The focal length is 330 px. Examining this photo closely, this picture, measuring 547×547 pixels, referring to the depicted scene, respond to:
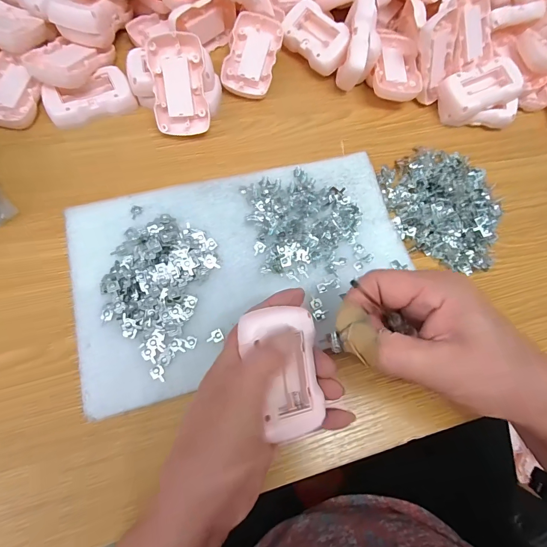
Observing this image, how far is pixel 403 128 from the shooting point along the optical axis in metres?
0.40

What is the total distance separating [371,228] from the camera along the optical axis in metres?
0.33

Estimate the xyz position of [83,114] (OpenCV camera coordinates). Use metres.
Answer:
(-0.192, -0.160, 0.334)

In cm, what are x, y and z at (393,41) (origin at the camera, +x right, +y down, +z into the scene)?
(14.7, -28.6, 40.7)

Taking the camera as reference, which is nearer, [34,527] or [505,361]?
[505,361]

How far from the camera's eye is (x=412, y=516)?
1.146ft

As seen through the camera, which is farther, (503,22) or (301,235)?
(503,22)

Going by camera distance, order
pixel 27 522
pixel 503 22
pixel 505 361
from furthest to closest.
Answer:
pixel 503 22
pixel 27 522
pixel 505 361

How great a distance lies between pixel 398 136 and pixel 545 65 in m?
0.22

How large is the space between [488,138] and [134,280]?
447 mm

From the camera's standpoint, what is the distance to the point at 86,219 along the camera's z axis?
0.977ft

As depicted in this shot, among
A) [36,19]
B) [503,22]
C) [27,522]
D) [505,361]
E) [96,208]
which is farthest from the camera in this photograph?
[503,22]

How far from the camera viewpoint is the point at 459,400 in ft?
0.62

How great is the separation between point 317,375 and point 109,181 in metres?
0.28

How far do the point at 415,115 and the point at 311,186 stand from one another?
0.19m

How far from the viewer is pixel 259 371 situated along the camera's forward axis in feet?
0.61

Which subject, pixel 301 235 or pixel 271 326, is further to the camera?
pixel 301 235

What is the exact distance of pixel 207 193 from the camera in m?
0.32

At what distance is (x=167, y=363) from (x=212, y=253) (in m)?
0.10

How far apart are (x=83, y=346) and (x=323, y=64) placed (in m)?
0.39

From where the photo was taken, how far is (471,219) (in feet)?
1.11

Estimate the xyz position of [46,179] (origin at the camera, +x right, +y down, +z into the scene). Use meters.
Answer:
(-0.217, -0.089, 0.315)

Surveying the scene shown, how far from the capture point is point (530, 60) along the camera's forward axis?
0.41 meters
